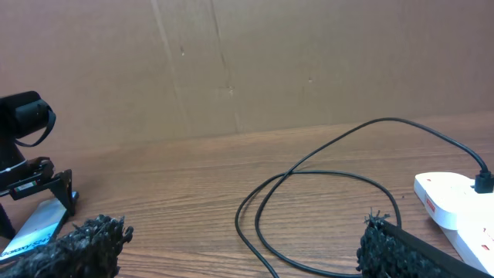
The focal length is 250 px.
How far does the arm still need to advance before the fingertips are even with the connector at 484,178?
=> ~5.5 inches
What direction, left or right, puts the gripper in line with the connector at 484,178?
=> Right
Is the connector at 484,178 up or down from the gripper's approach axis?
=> Down
